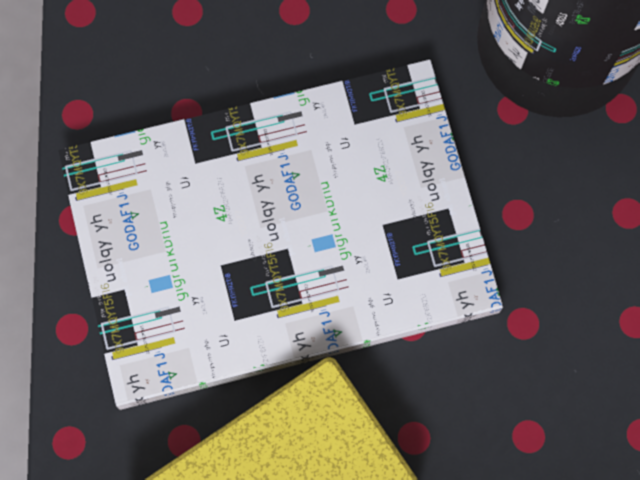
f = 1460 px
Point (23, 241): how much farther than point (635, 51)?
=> 84.7 cm
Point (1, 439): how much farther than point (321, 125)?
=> 74.8 cm
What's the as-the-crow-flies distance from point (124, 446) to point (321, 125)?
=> 16.7 cm
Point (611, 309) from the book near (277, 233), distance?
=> 15.3 cm
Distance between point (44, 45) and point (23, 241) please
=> 79.6 cm
